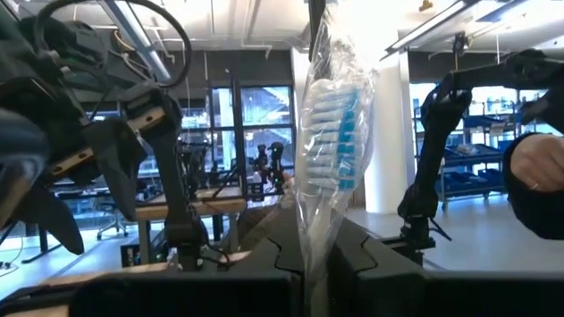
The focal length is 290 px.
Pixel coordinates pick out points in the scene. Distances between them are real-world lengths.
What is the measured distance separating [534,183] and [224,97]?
15.537ft

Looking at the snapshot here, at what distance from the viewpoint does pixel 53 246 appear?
4.048 meters

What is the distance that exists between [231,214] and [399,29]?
3545mm

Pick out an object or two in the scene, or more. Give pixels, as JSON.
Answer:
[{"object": "wrapped toothbrush", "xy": [332, 131]}]

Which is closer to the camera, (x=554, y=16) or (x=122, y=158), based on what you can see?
(x=122, y=158)

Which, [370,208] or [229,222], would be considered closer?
[229,222]

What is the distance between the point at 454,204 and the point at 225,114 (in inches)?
169.45

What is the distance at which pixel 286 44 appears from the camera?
16.088 feet

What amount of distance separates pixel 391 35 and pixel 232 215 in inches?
133.56

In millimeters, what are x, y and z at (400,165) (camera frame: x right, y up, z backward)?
(1815, -109, -4398)

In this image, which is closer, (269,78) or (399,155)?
(399,155)

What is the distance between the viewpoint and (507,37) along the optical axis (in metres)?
4.582

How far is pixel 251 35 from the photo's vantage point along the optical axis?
14.839 feet

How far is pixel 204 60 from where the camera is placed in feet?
15.943

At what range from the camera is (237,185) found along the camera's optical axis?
8.150 feet

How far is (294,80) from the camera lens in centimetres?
507.2

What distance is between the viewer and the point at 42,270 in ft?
10.488

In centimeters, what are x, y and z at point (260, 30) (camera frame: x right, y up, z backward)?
(-32.6, 194.6, -441.5)
